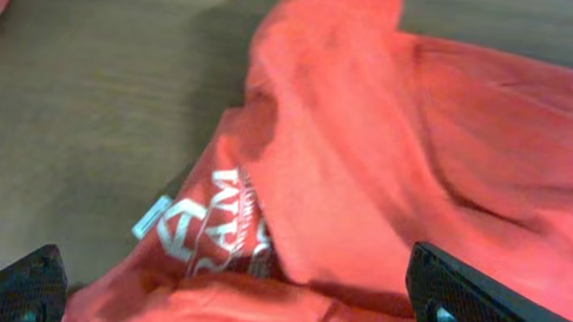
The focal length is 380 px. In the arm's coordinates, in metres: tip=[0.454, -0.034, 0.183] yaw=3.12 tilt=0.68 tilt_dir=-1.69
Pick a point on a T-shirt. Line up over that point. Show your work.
T-shirt: pixel (368, 153)
Spot straight below the gripper: (218, 232)
Offset right in the picture ~ 0.106 m
Offset up in the picture ~ 0.054 m
Picture right, in the arm's axes = (cos(yaw), sin(yaw)) = (cos(3.12), sin(3.12)) = (-1.000, 0.022)
Picture up, in the arm's axes = (-sin(yaw), cos(yaw)) = (-0.022, -1.000)
Move = offset right * picture right + offset up * picture up = 0.106 * (-1.000, 0.022) + 0.054 * (-0.022, -1.000) = (-0.107, -0.052) m
Goal = tip + move = (0.454, -0.034) + (-0.107, -0.052) = (0.347, -0.086) m
Length of the move = sqrt((-0.107)**2 + (-0.052)**2) = 0.119 m
Lined up before moving (within 0.02 m)? 0.119 >= 0.02, so no
